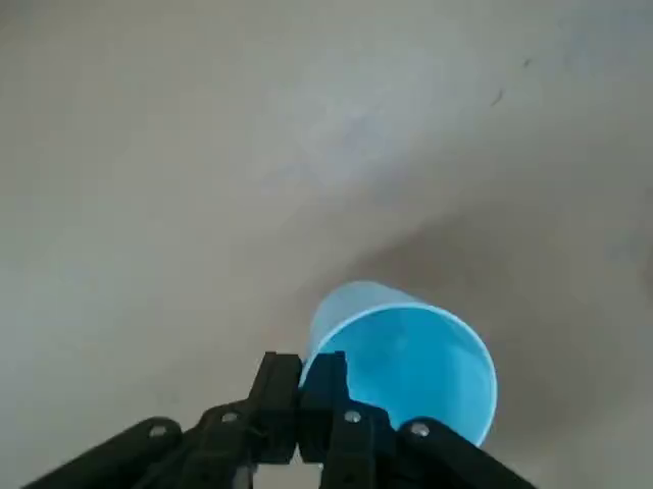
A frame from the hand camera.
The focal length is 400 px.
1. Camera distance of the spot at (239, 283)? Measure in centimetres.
That's 40.8 cm.
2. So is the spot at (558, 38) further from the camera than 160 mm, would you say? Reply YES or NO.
YES.
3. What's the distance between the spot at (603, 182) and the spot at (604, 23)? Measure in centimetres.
Somewhere around 12.9 cm.
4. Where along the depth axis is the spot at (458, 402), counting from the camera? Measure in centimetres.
Estimated at 16.1 cm.
